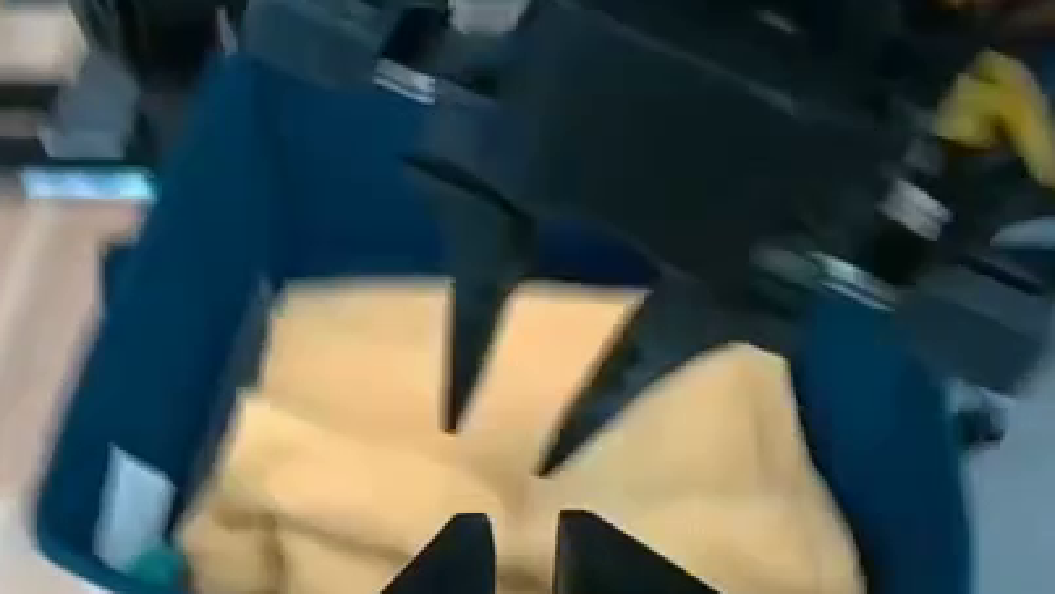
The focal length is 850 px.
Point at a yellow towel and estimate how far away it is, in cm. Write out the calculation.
Location: (346, 477)
Opposite edges: (220, 453), (812, 469)
Size in the image = sqrt((812 - 220)^2 + (469 - 453)^2) = 592 px
Physical size: about 23.7 cm
Distance = focal length * physical size / size in the image = 850 * 23.7 / 592 = 34.0 cm
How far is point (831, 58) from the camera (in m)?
0.159
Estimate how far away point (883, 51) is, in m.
0.160
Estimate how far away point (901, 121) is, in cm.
15.8
